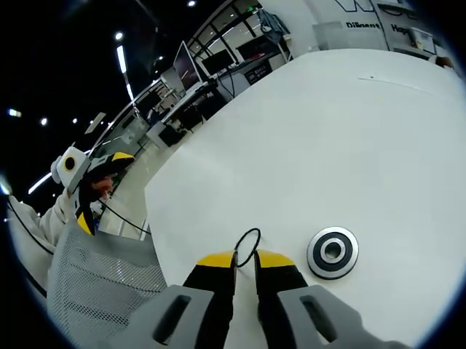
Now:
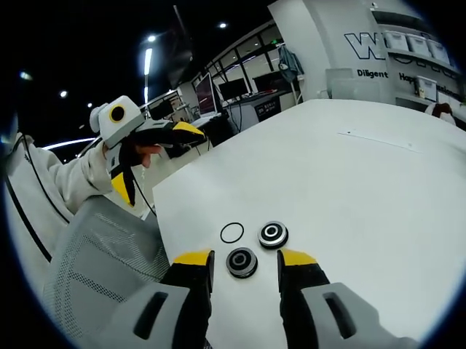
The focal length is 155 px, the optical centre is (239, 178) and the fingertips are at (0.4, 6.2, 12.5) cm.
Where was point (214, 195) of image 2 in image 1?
[217, 175]
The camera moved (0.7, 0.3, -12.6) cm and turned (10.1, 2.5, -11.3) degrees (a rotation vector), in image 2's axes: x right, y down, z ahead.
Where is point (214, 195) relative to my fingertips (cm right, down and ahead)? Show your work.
Match in image 1: (217, 175)
Lens distortion: small
With the camera's turn undone = (217, 175) rotated by (-10.1, -2.5, 11.3) degrees = (208, 197)
Disparity in x = 208 - 214 = -6 px, too small to triangulate
Depth by eye ≈ 36.9 cm
Right of the camera ≈ -6.2 cm
Down from the camera ≈ 4.0 cm
Offset = (right, down, depth) - fingertips = (-6.2, 4.0, 36.9) - (0.4, 6.2, 12.5) = (-6.6, -2.2, 24.4) cm
Between the fingers? no
